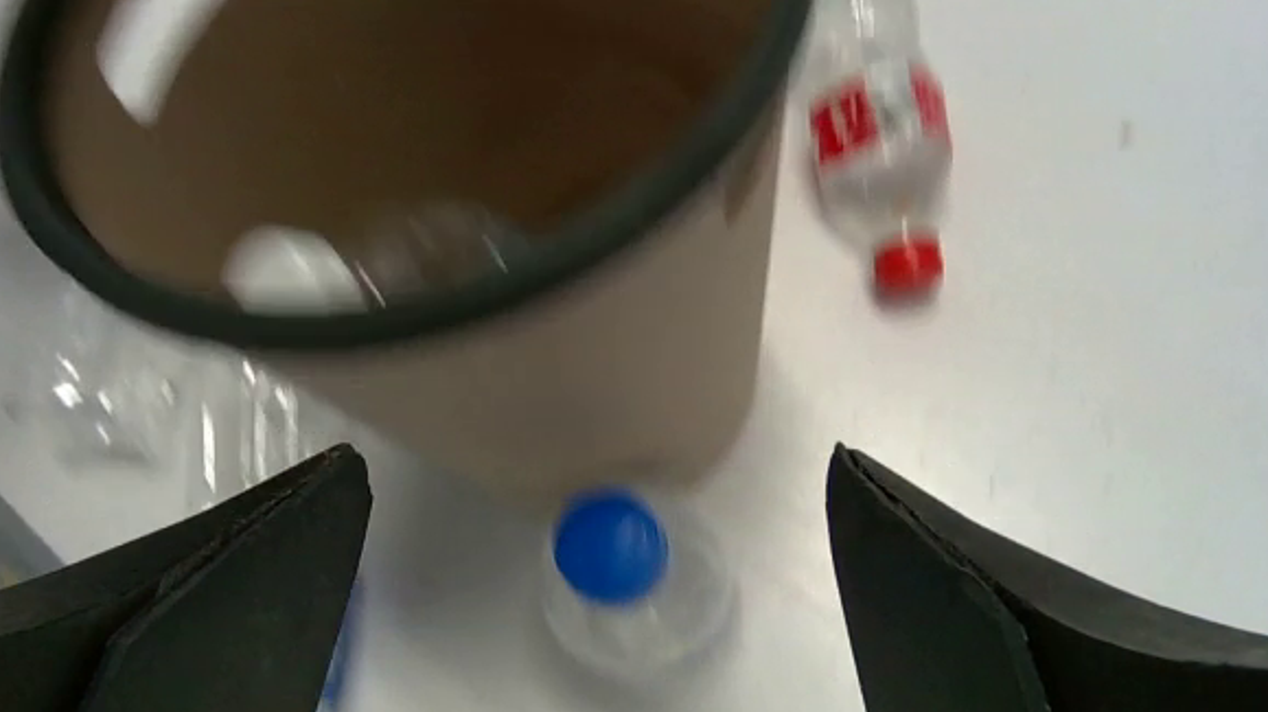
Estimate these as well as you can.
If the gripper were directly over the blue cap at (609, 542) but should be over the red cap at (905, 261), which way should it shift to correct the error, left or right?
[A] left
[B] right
[B] right
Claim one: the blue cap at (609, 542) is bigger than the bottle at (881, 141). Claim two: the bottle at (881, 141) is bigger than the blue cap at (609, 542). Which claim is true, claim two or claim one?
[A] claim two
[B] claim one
[A] claim two
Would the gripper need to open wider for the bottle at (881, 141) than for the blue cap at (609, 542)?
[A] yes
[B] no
[A] yes
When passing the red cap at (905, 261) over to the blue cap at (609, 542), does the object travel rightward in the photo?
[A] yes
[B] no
[B] no
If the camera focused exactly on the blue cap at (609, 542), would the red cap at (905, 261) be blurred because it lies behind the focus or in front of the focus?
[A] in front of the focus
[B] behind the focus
[B] behind the focus
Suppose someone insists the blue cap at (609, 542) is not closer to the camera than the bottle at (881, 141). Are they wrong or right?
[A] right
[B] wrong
[B] wrong
